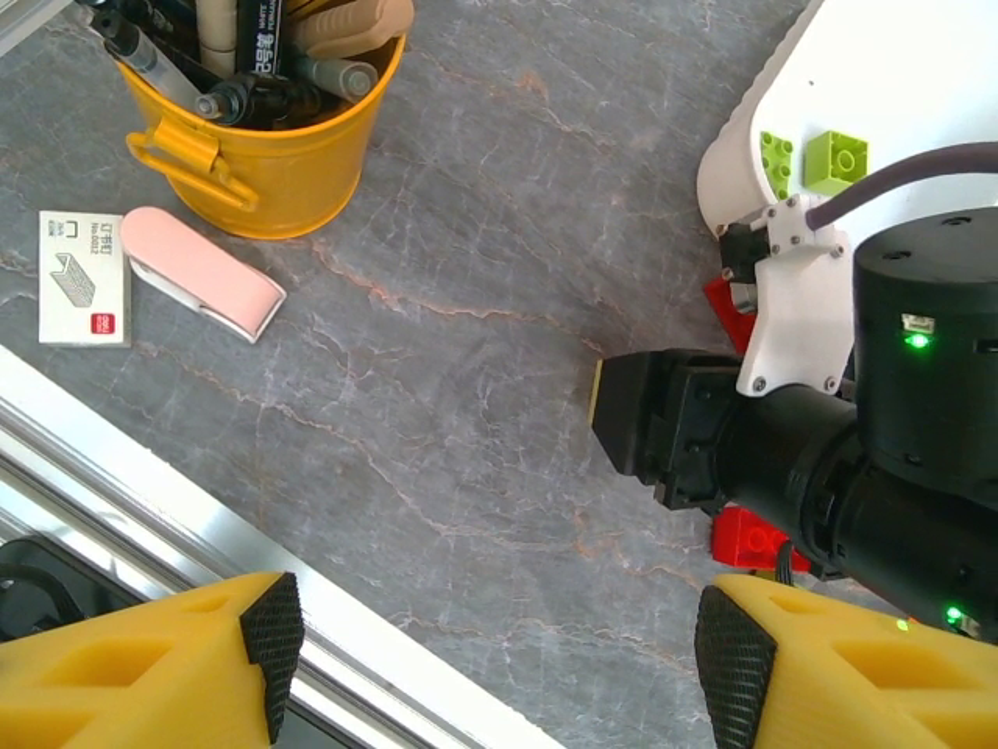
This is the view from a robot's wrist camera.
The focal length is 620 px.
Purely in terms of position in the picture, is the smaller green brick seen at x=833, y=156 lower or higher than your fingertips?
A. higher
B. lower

A

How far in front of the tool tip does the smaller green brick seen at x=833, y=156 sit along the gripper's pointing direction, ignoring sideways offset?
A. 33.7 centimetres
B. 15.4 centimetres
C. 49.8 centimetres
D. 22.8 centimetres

A

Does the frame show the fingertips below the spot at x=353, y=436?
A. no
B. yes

B

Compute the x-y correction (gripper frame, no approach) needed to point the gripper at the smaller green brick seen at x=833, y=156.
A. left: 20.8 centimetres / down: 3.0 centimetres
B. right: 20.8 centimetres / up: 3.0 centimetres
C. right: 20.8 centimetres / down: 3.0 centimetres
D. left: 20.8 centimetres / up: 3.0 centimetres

B

